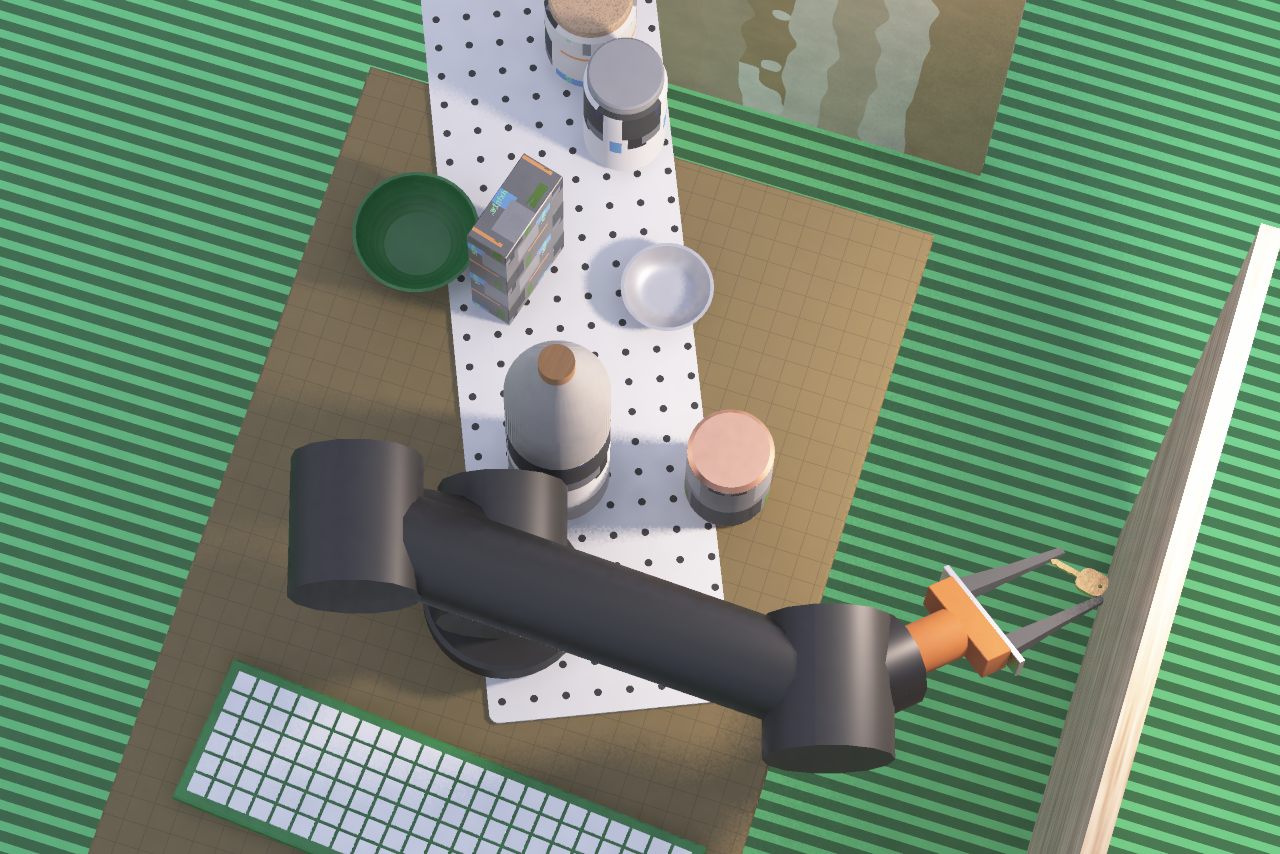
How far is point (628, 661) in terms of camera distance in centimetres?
333.6

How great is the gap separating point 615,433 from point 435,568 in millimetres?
350

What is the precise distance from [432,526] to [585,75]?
1.558 feet

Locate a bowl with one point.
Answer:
(414, 231)

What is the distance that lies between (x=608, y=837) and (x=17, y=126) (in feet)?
4.493

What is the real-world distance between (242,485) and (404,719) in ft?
0.828

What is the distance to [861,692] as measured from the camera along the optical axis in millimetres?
3328

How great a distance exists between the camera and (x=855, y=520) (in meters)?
4.380

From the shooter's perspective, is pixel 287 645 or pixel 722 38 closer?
pixel 287 645

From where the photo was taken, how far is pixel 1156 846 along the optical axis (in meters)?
4.281

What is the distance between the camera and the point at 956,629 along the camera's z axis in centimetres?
340.8

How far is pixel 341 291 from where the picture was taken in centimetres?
365.3

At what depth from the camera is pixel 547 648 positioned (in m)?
3.522

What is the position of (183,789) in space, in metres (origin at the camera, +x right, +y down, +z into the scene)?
(-0.385, 0.306, 3.506)

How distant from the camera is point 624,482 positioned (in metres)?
3.602

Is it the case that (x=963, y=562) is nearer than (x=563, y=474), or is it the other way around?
(x=563, y=474)

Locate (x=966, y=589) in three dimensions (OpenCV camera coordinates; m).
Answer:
(0.271, 0.135, 3.450)

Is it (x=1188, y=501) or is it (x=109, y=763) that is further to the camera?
(x=109, y=763)
